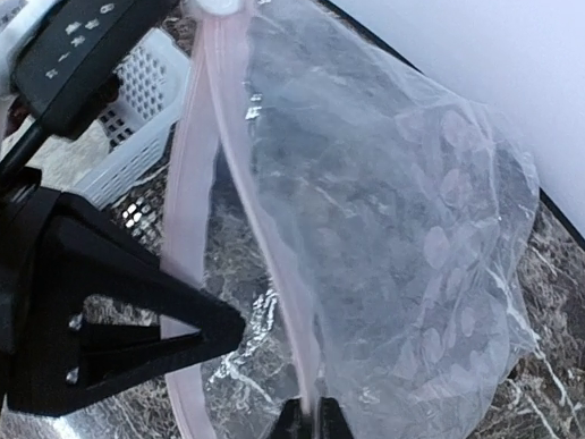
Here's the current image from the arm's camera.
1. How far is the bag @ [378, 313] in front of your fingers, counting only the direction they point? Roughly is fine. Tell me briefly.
18 cm.
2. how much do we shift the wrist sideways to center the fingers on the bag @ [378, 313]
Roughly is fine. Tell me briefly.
Estimate: 5 cm to the right.
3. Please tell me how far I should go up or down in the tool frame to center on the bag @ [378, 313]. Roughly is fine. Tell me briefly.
Move the gripper 11 cm down.
